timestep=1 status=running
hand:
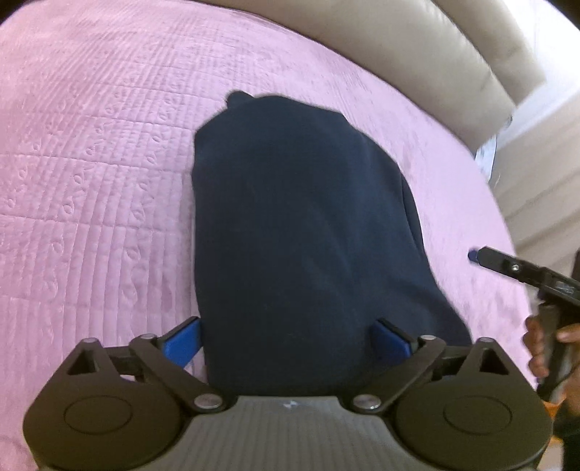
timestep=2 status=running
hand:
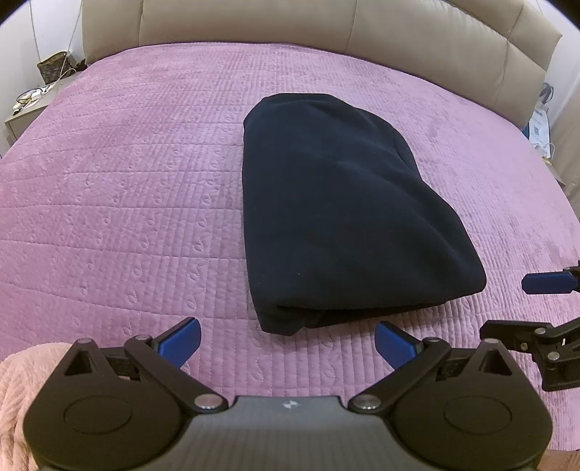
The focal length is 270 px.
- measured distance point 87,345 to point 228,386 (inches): 5.8
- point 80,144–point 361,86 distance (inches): 24.1
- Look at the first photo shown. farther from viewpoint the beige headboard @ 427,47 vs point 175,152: beige headboard @ 427,47
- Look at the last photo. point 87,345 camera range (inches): 2.8
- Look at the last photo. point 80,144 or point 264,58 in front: point 80,144
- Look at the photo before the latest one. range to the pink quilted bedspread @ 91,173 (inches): 6.6
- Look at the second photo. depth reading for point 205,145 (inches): 13.4
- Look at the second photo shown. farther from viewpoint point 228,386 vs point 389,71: point 389,71
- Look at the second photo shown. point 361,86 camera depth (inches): 21.6
